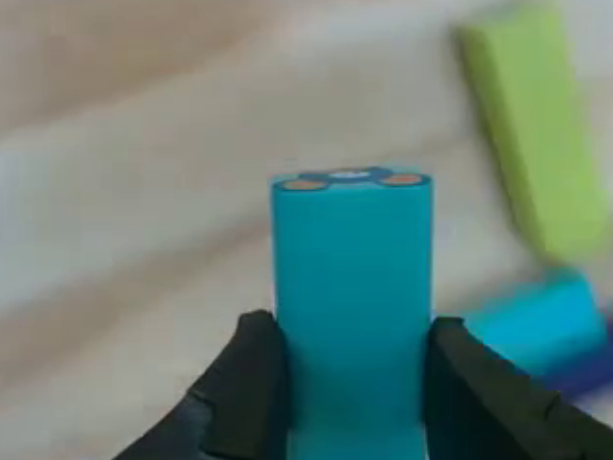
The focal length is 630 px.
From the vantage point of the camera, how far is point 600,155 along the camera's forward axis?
0.644ft

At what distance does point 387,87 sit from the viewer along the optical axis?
17.8cm

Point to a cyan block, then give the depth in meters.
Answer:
(352, 345), 0.093 meters

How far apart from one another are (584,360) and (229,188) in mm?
131

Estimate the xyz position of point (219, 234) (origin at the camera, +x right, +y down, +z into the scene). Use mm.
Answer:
(-26, 1, 187)

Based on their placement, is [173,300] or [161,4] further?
[173,300]

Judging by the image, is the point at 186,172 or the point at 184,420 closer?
the point at 184,420

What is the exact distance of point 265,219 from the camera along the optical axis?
18.7 centimetres

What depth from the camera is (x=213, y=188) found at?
181 mm

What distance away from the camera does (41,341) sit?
0.625 ft

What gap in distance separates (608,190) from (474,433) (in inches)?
5.92

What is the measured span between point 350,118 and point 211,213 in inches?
1.92

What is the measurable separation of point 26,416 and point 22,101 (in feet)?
0.332

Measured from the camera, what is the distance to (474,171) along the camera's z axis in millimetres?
192

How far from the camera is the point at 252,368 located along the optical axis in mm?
83

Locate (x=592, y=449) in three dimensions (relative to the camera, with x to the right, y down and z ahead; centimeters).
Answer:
(2.9, 2.2, 6.2)

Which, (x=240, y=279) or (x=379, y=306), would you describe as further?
(x=240, y=279)

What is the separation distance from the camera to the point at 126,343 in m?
0.195
